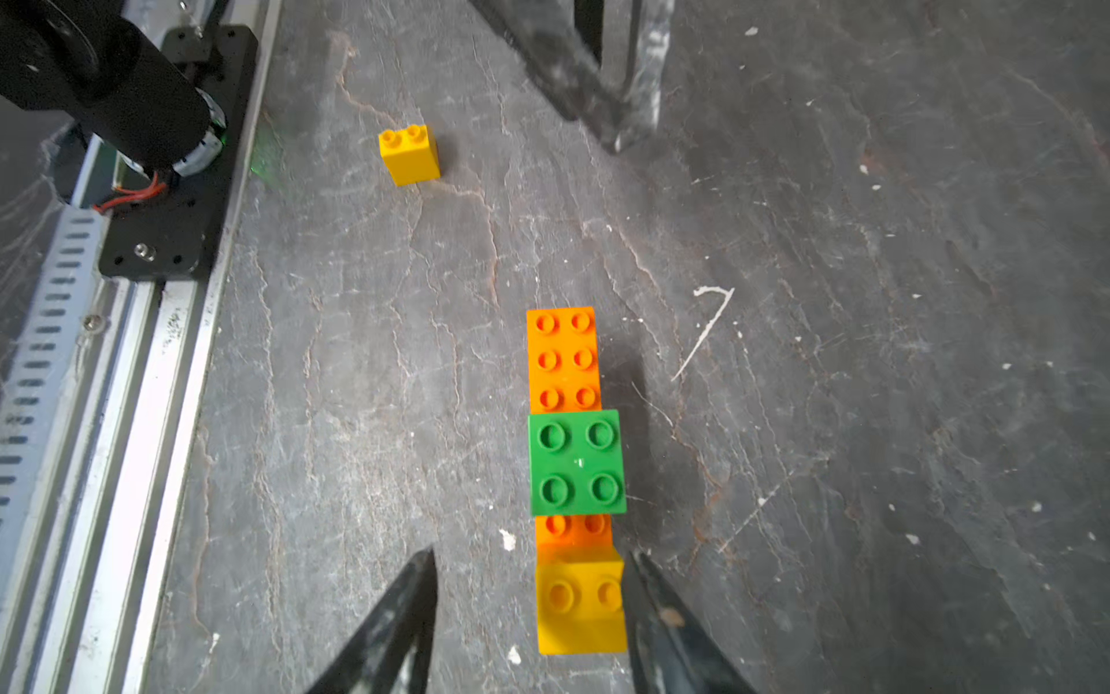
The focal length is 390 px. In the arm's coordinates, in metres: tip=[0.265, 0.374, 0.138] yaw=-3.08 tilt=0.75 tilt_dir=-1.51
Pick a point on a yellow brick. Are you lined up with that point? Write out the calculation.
Yellow brick: pixel (580, 600)
Spot straight below the gripper: (536, 531)
Error right in the picture ≈ 0.014 m
Error up in the picture ≈ -0.017 m
Picture right, in the arm's axes = (cos(yaw), sin(yaw)) = (cos(-3.08), sin(-3.08)) = (-0.998, -0.062)
Picture up, in the arm's axes = (-sin(yaw), cos(yaw)) = (0.062, -0.998)
Move = error right · picture right + error up · picture up = 0.014 · (-0.998, -0.062) + (-0.017) · (0.062, -0.998) = (-0.015, 0.016) m
Target = tip + move = (0.265, 0.374) + (-0.015, 0.016) = (0.250, 0.390) m
Length of the move = √((-0.015)² + 0.016²) = 0.022 m
Lined up (within 0.02 m)? 0.022 ≥ 0.02, so no
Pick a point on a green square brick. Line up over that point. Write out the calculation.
Green square brick: pixel (577, 463)
Spot straight below the gripper: (536, 531)
Error right in the picture ≈ 0.013 m
Error up in the picture ≈ 0.023 m
Picture right, in the arm's axes = (cos(yaw), sin(yaw)) = (cos(-3.08), sin(-3.08)) = (-0.998, -0.062)
Picture up, in the arm's axes = (-sin(yaw), cos(yaw)) = (0.062, -0.998)
Move = error right · picture right + error up · picture up = 0.013 · (-0.998, -0.062) + 0.023 · (0.062, -0.998) = (-0.012, -0.024) m
Target = tip + move = (0.265, 0.374) + (-0.012, -0.024) = (0.253, 0.350) m
Length of the move = √((-0.012)² + (-0.024)²) = 0.027 m
Lined up to begin with (within 0.02 m)? 0.027 ≥ 0.02, so no
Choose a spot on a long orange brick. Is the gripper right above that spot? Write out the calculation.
Long orange brick: pixel (562, 354)
Spot straight below the gripper: (536, 531)
Error right in the picture ≈ 0.011 m
Error up in the picture ≈ 0.068 m
Picture right, in the arm's axes = (cos(yaw), sin(yaw)) = (cos(-3.08), sin(-3.08)) = (-0.998, -0.062)
Picture up, in the arm's axes = (-sin(yaw), cos(yaw)) = (0.062, -0.998)
Move = error right · picture right + error up · picture up = 0.011 · (-0.998, -0.062) + 0.068 · (0.062, -0.998) = (-0.007, -0.069) m
Target = tip + move = (0.265, 0.374) + (-0.007, -0.069) = (0.258, 0.305) m
Length of the move = √((-0.007)² + (-0.069)²) = 0.069 m
Lined up (within 0.02 m)? 0.069 ≥ 0.02, so no
